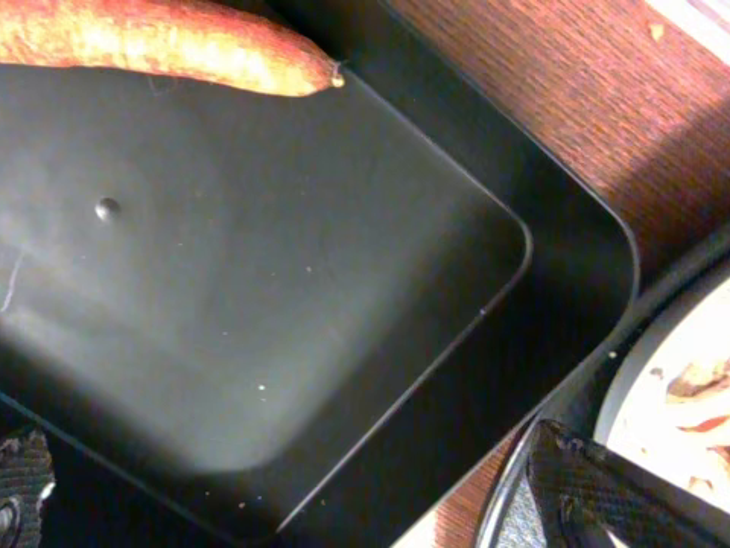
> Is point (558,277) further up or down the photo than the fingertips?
up
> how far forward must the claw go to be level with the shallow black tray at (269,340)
8.0 cm
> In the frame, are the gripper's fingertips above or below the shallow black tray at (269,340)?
below
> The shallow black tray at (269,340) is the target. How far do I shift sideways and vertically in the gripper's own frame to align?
left 0.8 cm, then down 2.8 cm
